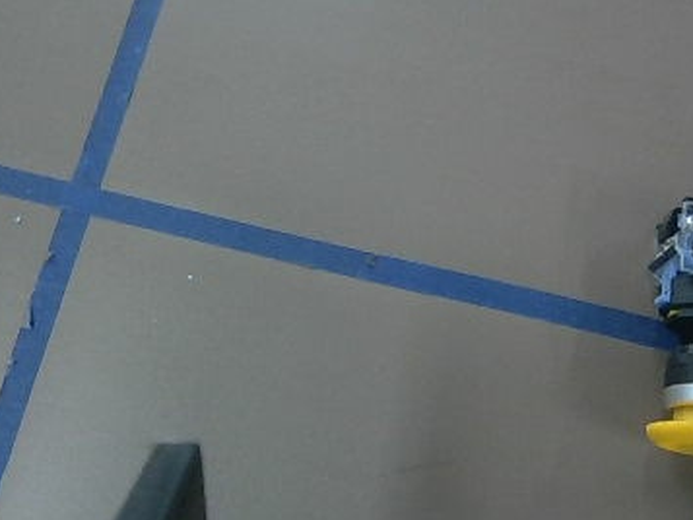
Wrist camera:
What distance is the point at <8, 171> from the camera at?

31.1 centimeters

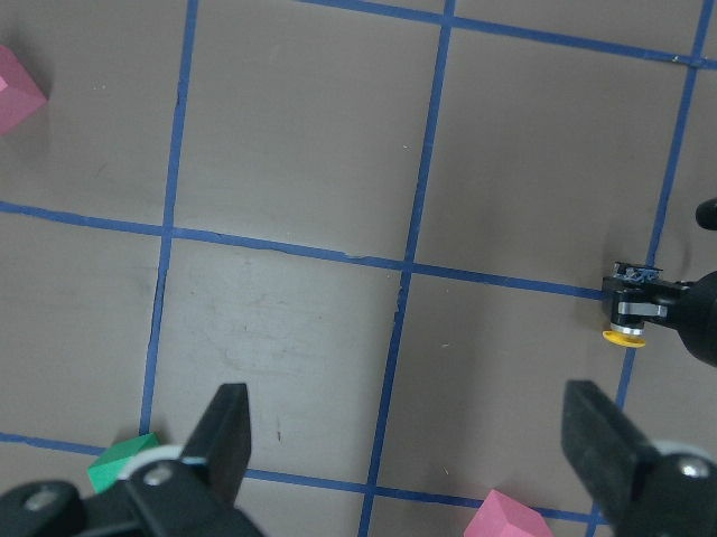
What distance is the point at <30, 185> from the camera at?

50.0 centimeters

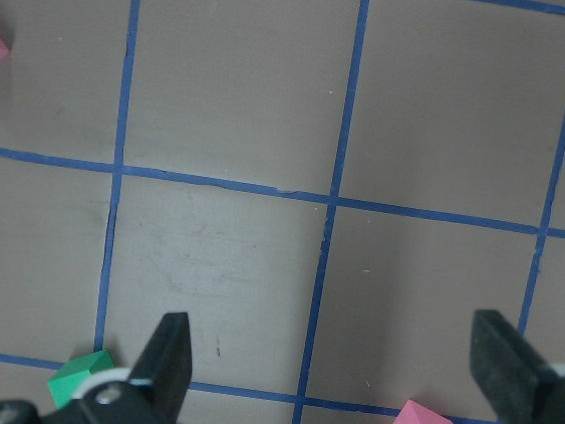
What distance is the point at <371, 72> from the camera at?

49.5 centimeters

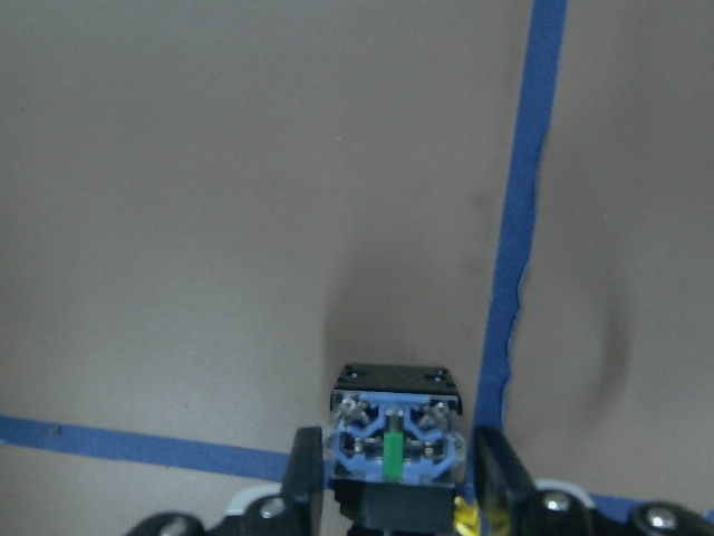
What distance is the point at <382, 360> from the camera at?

16.0 centimeters

